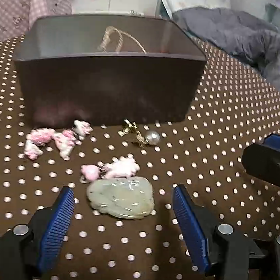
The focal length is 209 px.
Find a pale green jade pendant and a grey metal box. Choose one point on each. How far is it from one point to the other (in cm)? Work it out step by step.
Pale green jade pendant: at (122, 198), depth ≈ 12.8 cm
Grey metal box: at (108, 90), depth ≈ 15.0 cm
Gap across the image ≈ 7.3 cm
Depth gap = 15.0 - 12.8 = 2.2 cm
Total distance = √(gap across the image² + depth gap²) = √(7.3² + 2.2²) = 7.6 cm
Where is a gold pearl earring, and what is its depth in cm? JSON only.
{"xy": [140, 139], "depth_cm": 16.2}
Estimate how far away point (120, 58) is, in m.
0.132
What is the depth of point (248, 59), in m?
0.933
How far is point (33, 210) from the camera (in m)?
0.122
